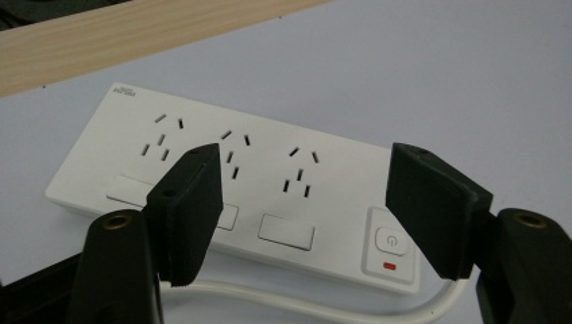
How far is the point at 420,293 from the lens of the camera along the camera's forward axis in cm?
17.7

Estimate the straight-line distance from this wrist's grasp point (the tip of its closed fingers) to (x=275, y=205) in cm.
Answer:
5.9

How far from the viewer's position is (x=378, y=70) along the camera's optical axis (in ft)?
0.813

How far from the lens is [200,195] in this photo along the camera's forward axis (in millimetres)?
84

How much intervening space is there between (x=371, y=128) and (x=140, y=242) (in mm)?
191

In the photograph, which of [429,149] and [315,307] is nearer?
[315,307]

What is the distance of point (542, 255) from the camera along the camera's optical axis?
5.9cm

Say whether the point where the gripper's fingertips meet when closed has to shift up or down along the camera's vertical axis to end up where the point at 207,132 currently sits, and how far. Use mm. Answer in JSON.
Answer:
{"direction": "up", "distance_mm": 26}

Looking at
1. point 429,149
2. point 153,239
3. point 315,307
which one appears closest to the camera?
point 153,239

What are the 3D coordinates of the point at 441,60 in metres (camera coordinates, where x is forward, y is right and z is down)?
(0.259, 0.139, -0.091)

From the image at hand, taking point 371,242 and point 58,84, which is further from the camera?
point 58,84

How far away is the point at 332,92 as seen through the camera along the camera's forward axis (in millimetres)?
235

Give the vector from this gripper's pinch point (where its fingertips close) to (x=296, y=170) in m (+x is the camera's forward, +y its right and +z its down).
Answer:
(0.065, -0.004, -0.002)

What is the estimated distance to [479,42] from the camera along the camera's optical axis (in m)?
0.273

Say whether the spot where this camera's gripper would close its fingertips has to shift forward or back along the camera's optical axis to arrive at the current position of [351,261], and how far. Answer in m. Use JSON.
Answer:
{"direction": "forward", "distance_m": 0.045}

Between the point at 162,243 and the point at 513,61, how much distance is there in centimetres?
32.8

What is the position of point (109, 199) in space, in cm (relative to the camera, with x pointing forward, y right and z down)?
(16.2, -9.8, 2.1)

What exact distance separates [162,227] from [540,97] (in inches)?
12.42

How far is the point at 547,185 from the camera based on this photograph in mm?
215

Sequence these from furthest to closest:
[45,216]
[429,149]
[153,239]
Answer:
[429,149]
[45,216]
[153,239]

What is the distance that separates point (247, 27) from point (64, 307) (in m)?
0.249

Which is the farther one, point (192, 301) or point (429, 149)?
point (429, 149)

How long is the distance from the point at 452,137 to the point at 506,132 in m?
0.047

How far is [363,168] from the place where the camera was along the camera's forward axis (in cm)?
18.2

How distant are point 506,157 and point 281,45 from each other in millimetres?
201

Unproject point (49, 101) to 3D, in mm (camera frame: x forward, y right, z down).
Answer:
(213, -173, -44)

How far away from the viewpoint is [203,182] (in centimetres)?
8.6
